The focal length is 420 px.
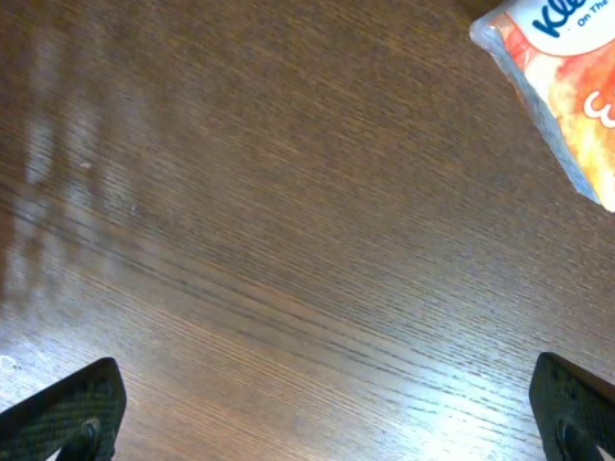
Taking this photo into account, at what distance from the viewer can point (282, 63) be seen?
161 mm

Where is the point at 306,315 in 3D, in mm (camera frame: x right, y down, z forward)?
(0, 40, 198)

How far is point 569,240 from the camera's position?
6.39 inches

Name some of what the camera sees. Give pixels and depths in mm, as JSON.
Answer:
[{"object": "orange-and-white tissue pack", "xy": [613, 88], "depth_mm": 113}]

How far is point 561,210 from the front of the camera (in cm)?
15.9

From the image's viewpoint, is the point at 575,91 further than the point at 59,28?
No

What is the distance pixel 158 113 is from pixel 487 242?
5.83 inches

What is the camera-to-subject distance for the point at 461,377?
0.636 ft

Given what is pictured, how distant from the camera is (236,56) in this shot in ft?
0.537

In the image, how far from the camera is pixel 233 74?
0.166 m

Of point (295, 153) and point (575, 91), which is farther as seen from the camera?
point (295, 153)

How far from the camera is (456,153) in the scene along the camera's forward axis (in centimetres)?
16.0

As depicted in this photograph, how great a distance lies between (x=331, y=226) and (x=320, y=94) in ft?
0.179

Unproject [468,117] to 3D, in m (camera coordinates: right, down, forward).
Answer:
(0.061, -0.043, 0.154)

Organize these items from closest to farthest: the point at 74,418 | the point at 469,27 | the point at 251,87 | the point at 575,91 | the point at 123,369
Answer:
the point at 74,418 < the point at 575,91 < the point at 469,27 < the point at 251,87 < the point at 123,369

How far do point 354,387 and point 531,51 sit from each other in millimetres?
165

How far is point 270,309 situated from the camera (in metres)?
0.201

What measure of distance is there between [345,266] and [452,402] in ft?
0.290
